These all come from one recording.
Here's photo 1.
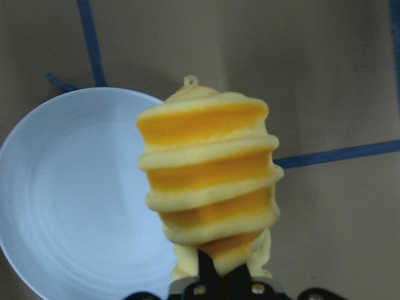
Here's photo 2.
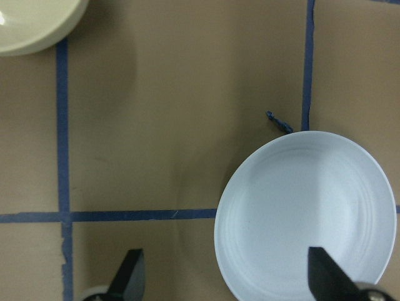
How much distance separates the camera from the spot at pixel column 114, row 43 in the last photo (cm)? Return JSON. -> {"answer_cm": 26.6}
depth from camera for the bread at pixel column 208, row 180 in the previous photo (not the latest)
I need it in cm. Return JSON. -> {"answer_cm": 12.3}
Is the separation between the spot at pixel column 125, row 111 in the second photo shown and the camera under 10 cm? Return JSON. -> {"answer": false}
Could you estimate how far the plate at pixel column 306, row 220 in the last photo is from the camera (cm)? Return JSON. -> {"answer_cm": 31.8}
